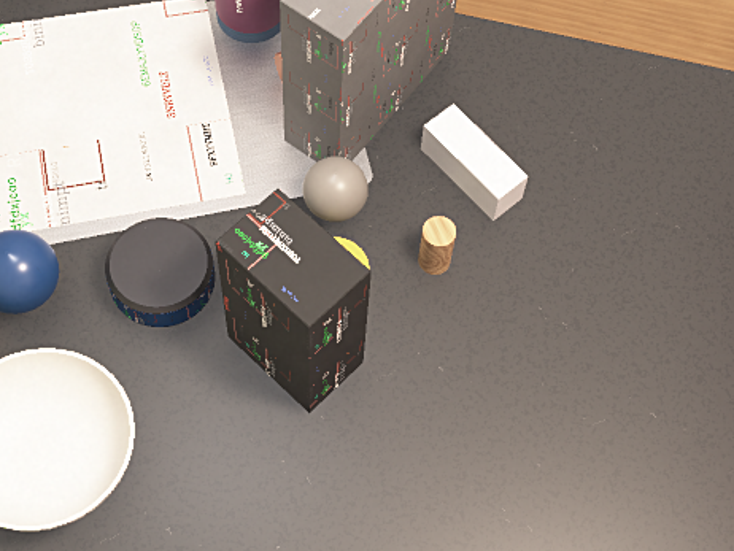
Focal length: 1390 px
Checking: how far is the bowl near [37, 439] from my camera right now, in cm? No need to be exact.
107
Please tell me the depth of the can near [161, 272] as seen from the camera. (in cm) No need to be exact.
110
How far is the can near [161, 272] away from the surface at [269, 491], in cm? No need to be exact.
19
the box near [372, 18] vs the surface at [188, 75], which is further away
surface at [188, 75]
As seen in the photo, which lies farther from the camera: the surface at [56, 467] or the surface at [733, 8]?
surface at [733, 8]
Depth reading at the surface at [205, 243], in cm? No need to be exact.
112
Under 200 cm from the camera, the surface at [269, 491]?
Yes.
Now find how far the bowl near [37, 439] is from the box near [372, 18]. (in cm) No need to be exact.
41
